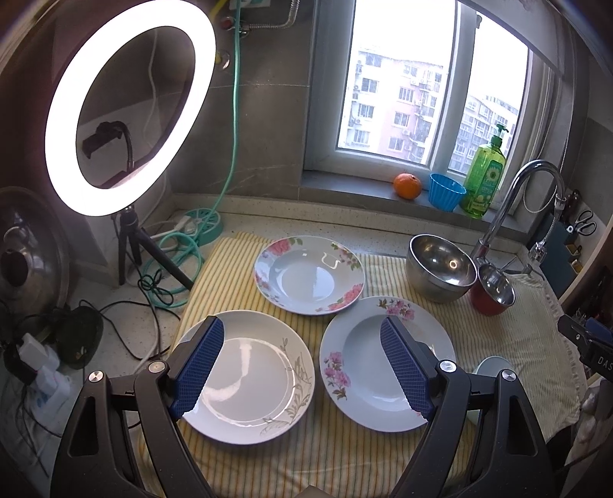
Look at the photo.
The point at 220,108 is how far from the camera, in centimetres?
42.3cm.

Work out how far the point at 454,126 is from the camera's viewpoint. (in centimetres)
49.7cm.

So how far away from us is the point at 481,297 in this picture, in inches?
Looks like 13.5in.

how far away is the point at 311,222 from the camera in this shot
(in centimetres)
It's roughly 59.2cm from the lens.

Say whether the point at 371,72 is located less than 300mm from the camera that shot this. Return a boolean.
false

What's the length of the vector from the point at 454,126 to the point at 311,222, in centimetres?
Somewhere around 51.2cm.

